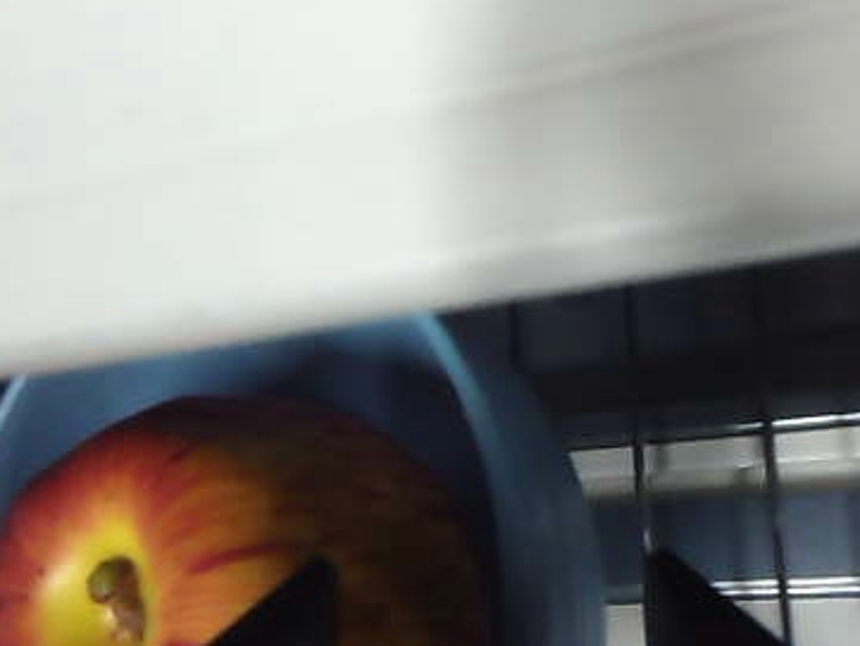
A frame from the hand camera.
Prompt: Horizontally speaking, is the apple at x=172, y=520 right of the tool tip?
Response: No.

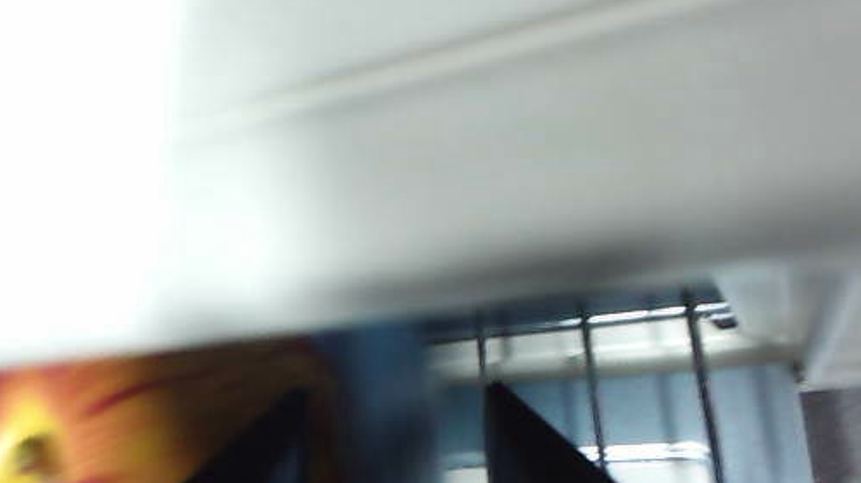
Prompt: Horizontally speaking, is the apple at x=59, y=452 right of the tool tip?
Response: No.

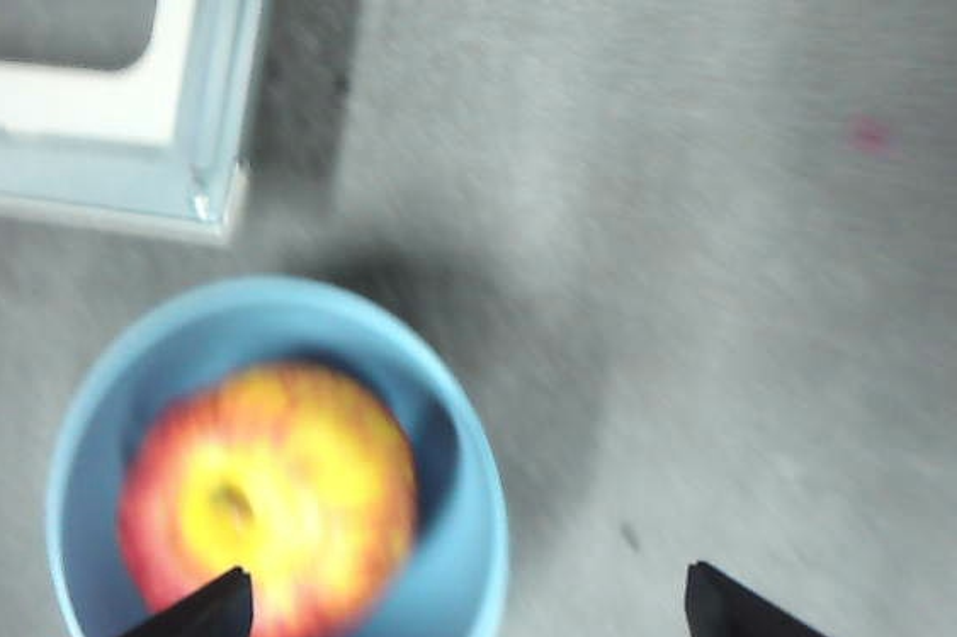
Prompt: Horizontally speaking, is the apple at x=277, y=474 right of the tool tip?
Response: No.

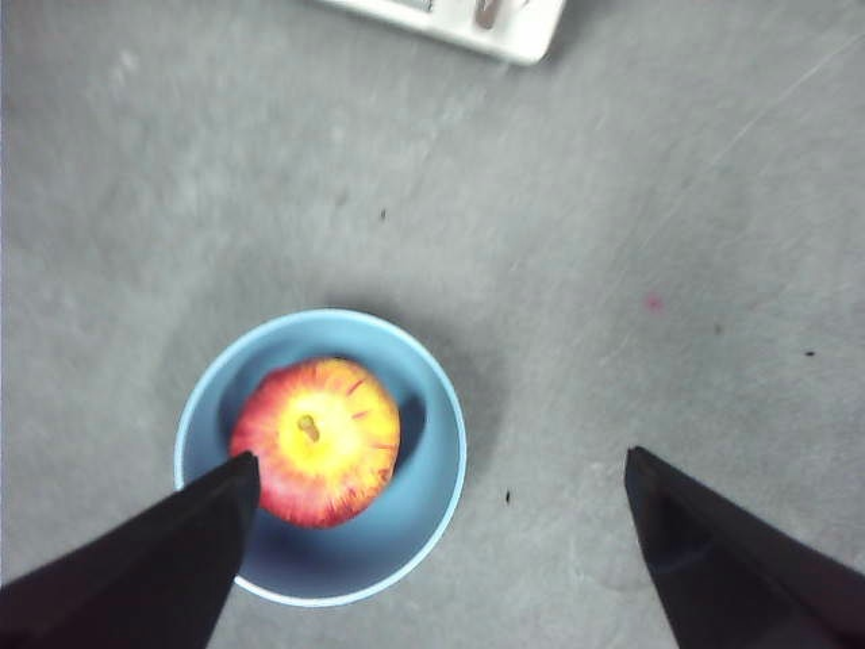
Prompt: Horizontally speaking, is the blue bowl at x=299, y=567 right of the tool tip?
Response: No.

